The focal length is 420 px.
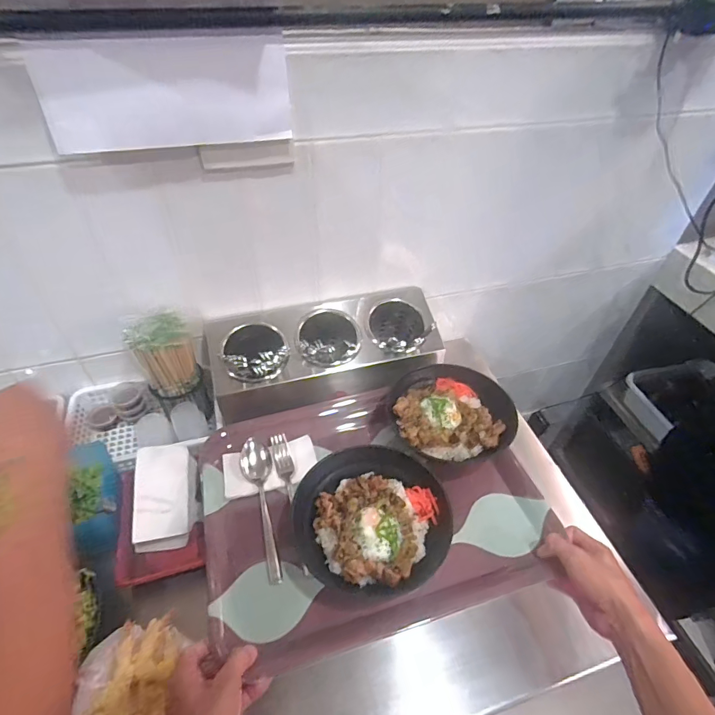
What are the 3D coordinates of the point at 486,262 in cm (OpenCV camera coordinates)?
(26.3, -19.4, 86.2)

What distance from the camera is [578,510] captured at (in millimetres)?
695

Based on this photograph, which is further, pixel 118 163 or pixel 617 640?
pixel 118 163

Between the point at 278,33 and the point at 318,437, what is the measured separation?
585mm

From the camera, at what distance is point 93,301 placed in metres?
0.653

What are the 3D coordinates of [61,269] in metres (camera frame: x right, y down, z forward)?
(-0.427, -0.126, 0.608)

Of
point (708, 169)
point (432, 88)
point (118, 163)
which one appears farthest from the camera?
point (708, 169)

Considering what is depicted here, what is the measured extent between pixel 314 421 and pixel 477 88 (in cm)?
57.8

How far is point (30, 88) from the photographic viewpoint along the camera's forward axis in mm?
448

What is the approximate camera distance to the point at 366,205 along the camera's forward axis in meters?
0.666

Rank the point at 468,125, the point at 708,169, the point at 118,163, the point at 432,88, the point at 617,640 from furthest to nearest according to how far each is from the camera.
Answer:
the point at 708,169 → the point at 468,125 → the point at 432,88 → the point at 118,163 → the point at 617,640

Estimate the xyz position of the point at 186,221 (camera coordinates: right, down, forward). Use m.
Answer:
(-0.243, -0.193, 0.599)

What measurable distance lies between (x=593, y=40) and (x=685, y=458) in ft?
3.391

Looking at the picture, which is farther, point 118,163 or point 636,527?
point 636,527

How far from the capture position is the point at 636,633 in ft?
1.346

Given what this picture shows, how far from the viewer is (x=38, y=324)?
0.649 metres

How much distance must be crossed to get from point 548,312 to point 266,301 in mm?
661

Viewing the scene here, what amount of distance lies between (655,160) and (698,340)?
0.693 metres

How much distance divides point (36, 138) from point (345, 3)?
0.386 metres

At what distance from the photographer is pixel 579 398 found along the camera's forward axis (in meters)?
1.249

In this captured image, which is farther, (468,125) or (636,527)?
(636,527)

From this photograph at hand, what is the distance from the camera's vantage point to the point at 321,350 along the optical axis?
0.633 metres

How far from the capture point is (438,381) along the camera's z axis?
0.663m
